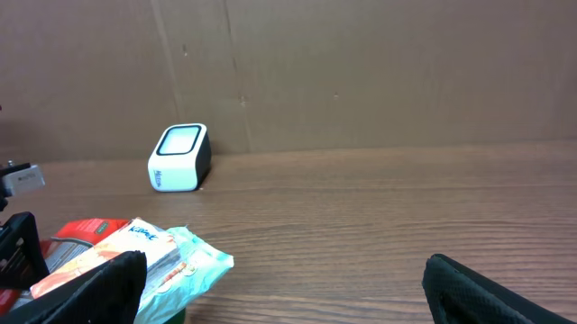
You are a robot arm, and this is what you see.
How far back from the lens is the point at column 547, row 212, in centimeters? 37.1
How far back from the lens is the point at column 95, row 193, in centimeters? 55.1
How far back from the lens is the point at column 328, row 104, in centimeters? 58.5
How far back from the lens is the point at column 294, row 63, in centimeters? 55.9
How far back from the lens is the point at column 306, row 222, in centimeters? 40.3
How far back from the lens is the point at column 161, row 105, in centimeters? 63.1
